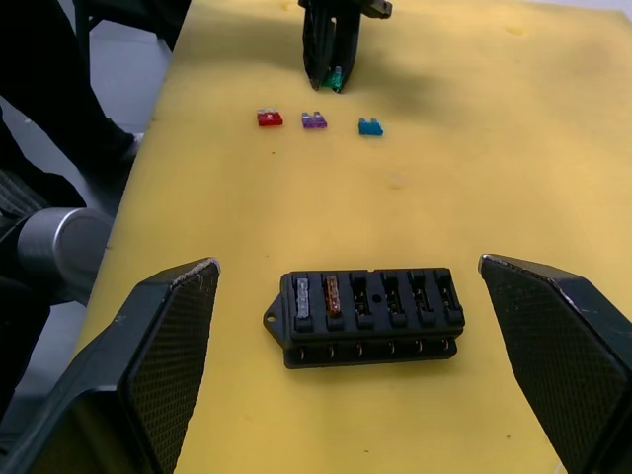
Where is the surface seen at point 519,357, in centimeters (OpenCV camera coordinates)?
(4.6, 2.8, 8.7)

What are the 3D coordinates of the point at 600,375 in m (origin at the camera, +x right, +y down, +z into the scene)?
(0.046, 0.023, 0.062)

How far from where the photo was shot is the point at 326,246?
0.802ft

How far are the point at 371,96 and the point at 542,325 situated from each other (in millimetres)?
293

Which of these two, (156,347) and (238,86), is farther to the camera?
(238,86)

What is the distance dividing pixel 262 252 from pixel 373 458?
0.412 feet

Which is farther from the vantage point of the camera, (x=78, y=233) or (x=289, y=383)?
(x=78, y=233)

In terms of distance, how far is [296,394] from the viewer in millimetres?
194

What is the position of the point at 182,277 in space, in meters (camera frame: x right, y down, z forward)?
(-0.028, 0.009, 0.080)

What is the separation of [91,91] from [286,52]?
736 millimetres

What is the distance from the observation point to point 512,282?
0.293ft

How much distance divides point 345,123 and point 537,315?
10.07 inches

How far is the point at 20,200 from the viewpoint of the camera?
0.827m

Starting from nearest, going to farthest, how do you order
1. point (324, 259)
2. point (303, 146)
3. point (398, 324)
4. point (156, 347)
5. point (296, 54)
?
point (156, 347)
point (398, 324)
point (324, 259)
point (303, 146)
point (296, 54)

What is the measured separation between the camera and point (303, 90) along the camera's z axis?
32.7 centimetres

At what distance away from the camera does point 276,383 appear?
0.195 meters

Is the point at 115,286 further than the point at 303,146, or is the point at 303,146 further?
the point at 303,146

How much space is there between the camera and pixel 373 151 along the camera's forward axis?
29.8 centimetres

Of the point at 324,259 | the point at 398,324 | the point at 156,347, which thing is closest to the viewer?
the point at 156,347

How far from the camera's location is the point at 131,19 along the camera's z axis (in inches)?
36.51

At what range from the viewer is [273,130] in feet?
0.970

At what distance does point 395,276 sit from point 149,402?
6.05 inches

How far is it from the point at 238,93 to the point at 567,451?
0.310 metres
